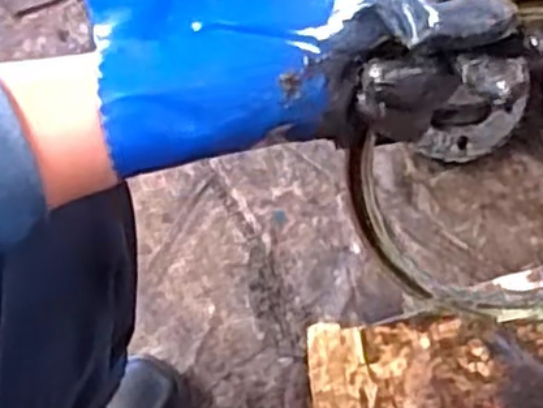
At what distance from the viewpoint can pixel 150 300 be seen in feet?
2.85

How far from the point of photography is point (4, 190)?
385 millimetres

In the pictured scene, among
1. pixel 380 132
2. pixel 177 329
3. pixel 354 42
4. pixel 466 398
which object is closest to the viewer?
pixel 354 42

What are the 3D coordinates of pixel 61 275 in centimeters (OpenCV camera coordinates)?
(-10.7, 3.7, 44.4)

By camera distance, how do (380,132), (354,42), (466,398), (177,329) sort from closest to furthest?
(354,42) < (380,132) < (466,398) < (177,329)

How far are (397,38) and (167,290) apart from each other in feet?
1.78

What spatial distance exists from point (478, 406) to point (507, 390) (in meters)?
0.03

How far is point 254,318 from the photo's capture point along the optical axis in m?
0.86

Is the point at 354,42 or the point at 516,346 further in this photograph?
the point at 516,346

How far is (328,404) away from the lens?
80.4cm

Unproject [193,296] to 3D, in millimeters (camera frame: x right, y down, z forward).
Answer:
(-79, 94, 873)

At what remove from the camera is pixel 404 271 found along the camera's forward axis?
1.573 feet

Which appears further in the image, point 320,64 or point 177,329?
point 177,329

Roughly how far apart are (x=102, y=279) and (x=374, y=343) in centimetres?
40.3

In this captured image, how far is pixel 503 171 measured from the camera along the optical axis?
3.057ft

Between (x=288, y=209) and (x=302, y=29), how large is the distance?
1.733 ft

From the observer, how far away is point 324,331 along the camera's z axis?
0.83 m

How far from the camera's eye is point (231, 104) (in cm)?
40.3

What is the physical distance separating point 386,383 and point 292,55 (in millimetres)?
475

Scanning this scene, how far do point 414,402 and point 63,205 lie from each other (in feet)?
1.52

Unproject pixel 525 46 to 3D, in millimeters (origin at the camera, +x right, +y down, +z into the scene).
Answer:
(120, -74, 394)

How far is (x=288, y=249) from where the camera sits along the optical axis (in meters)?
0.90

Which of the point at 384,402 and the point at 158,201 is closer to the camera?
the point at 384,402
